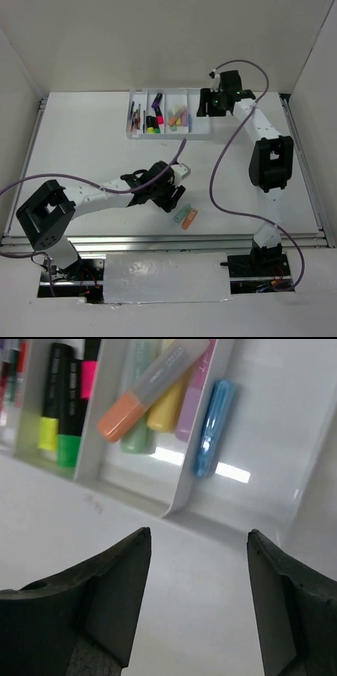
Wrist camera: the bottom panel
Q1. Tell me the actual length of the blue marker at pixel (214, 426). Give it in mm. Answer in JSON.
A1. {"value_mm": 83}

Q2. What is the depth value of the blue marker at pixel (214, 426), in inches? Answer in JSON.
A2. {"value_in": 9.2}

